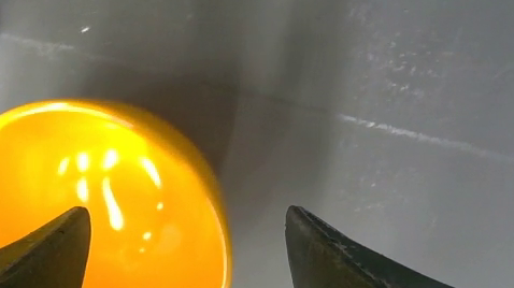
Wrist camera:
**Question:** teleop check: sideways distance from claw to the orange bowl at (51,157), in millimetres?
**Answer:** 61 to the left

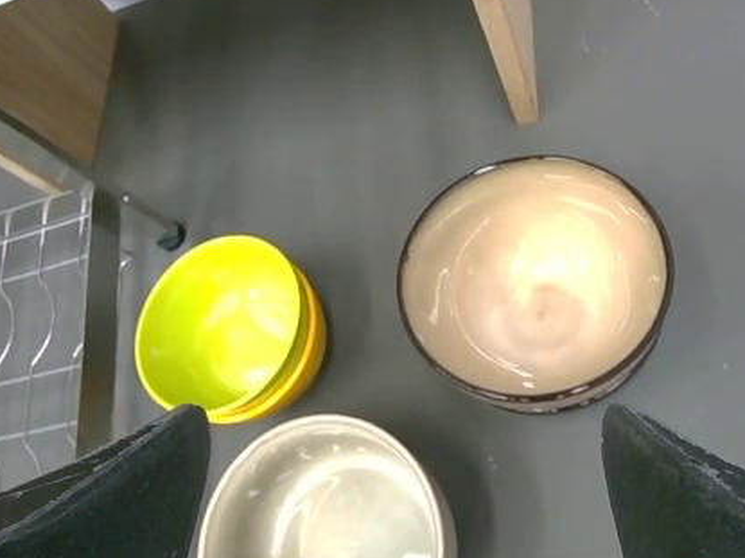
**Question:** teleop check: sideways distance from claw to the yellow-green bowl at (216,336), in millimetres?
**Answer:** 129 to the left

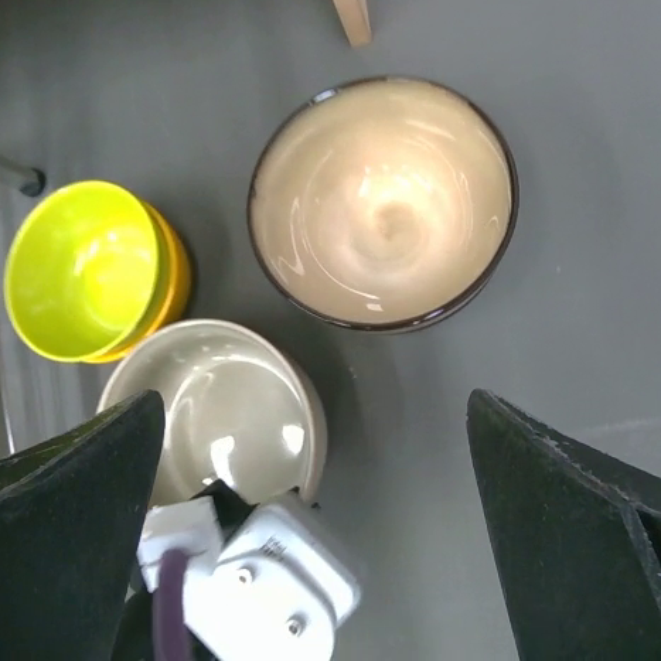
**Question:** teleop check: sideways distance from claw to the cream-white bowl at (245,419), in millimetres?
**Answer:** 50 to the left

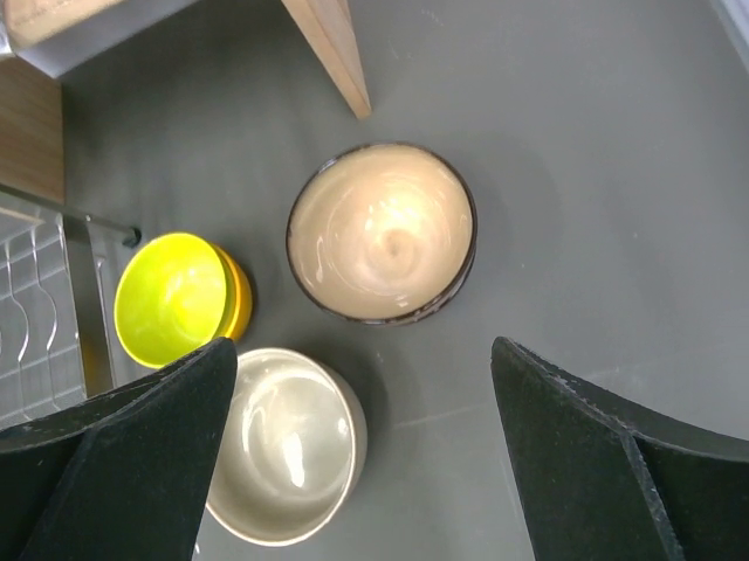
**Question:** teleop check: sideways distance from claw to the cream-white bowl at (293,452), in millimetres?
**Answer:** 67 to the left

